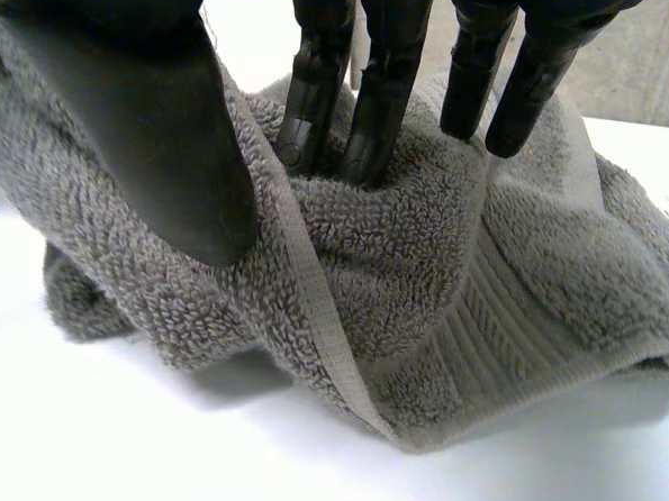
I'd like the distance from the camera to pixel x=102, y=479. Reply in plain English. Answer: The distance between the lens and pixel x=102, y=479 is 18.0 cm.
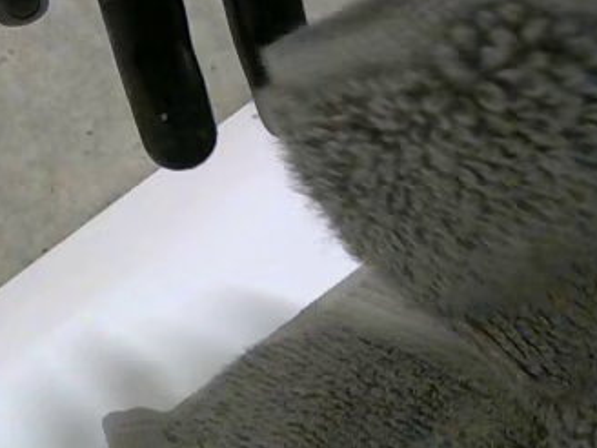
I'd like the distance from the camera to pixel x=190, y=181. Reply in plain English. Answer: The distance between the lens and pixel x=190, y=181 is 45.8 cm.
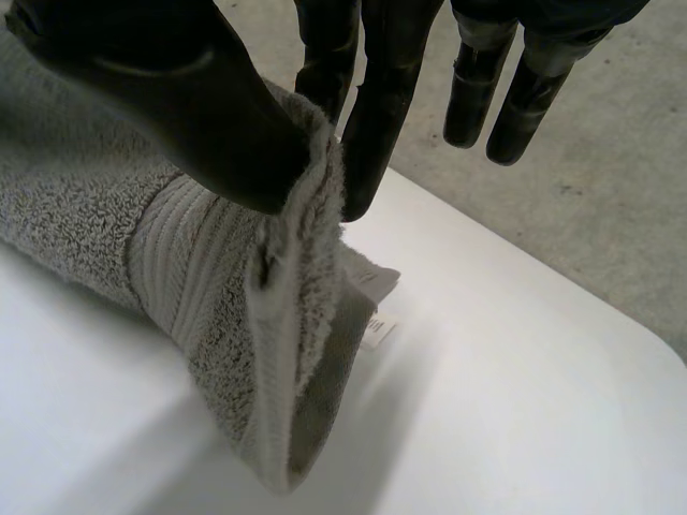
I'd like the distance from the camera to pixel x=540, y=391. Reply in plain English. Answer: The distance between the lens and pixel x=540, y=391 is 36.9 cm.
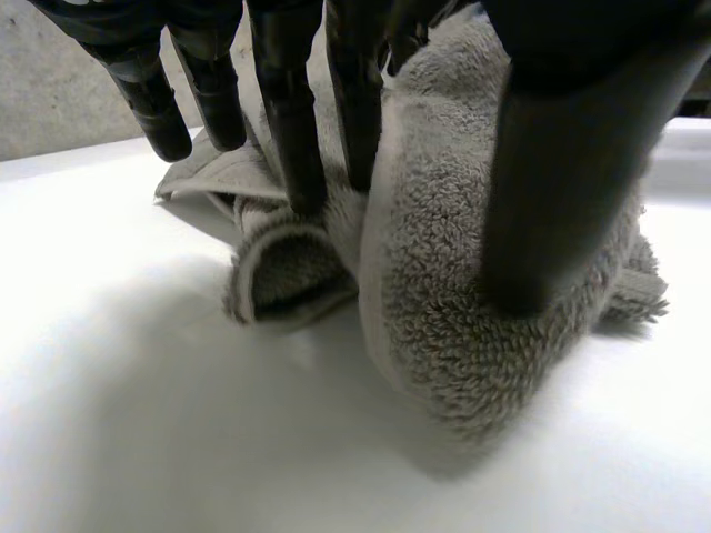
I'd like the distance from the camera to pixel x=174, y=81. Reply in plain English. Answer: The distance between the lens and pixel x=174, y=81 is 66.1 cm.
